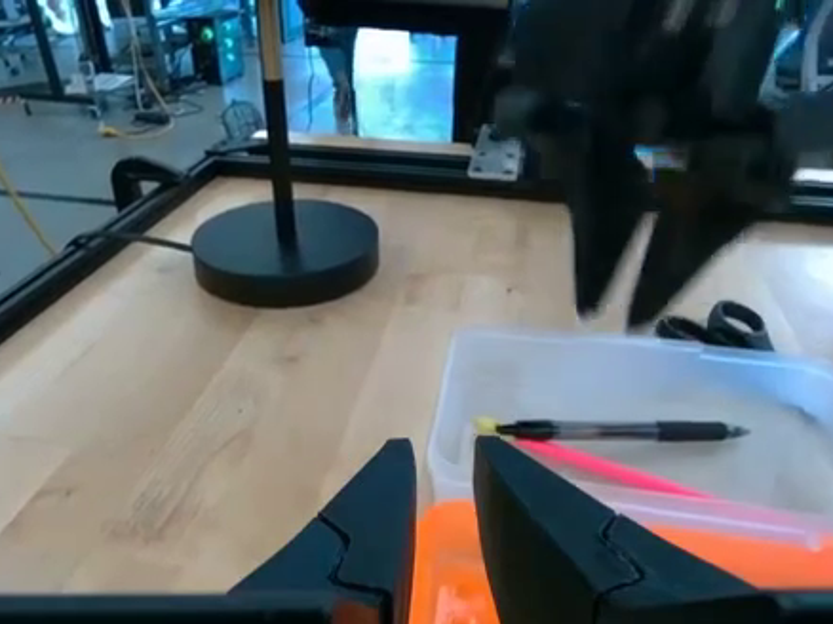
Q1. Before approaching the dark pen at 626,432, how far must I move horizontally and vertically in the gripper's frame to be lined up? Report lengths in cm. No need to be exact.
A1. right 12, down 10

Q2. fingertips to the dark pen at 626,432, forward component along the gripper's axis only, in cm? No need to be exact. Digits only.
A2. 21

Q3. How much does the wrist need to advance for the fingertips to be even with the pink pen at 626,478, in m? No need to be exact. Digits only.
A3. 0.18

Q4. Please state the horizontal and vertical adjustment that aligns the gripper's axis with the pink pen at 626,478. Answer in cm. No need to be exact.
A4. right 11, down 11

